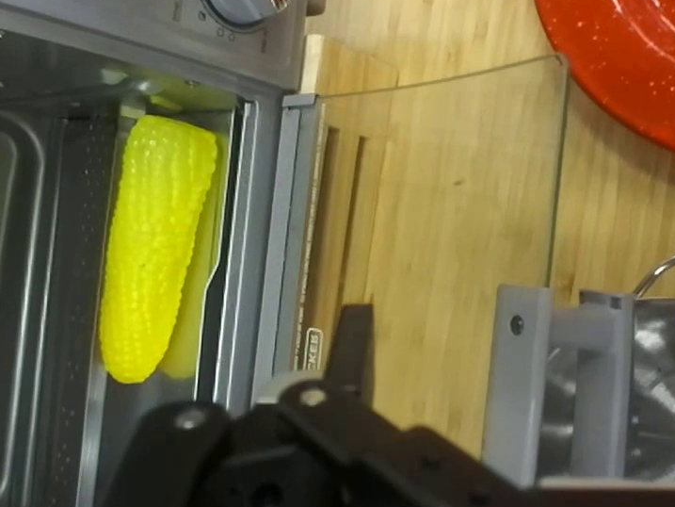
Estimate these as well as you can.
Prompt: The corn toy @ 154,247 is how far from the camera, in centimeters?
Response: 40.5 centimeters

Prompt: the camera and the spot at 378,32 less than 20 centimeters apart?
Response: no

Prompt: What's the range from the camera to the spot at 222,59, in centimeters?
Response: 34.4 centimeters

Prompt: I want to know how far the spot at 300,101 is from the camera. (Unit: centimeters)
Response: 37.2 centimeters

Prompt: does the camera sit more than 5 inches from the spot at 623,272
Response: yes

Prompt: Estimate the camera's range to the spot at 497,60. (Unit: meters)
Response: 0.354 meters

